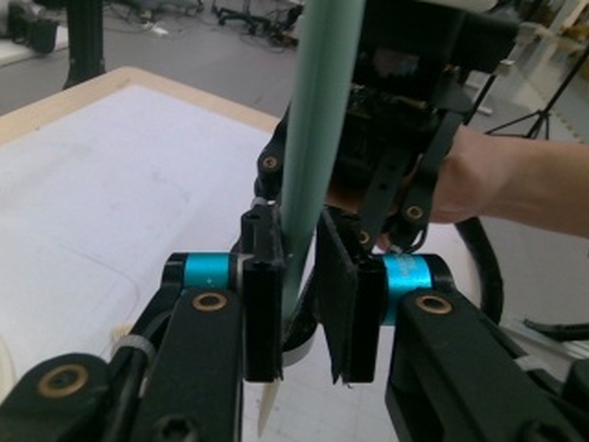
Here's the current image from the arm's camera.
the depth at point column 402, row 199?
6.2 in

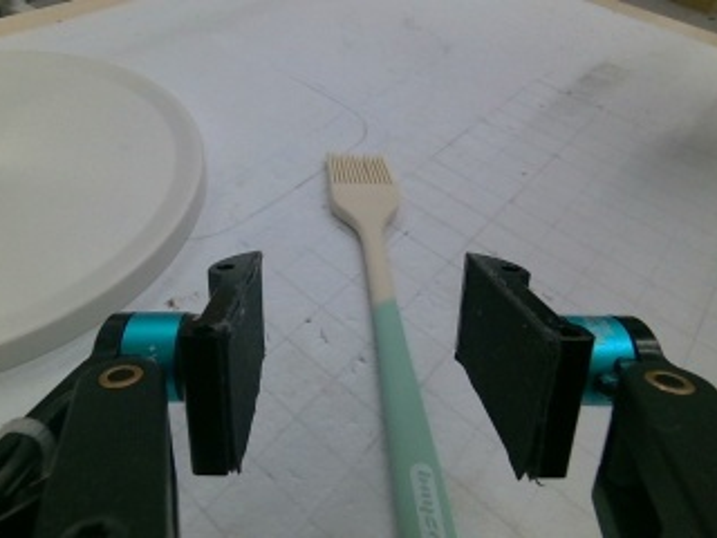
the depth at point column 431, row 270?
8.3 in

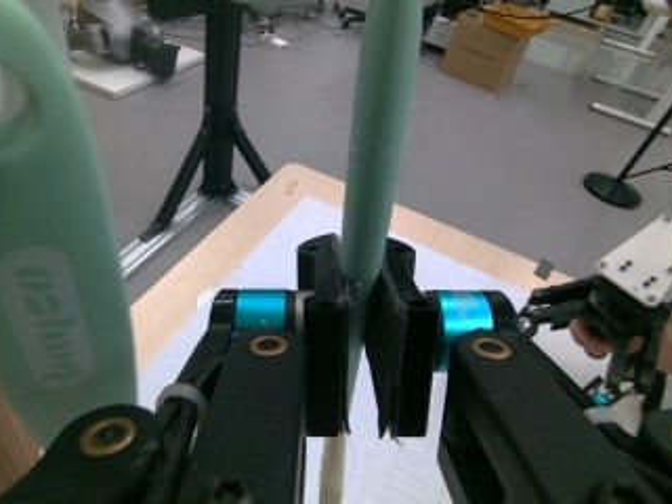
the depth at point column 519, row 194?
83.1 in

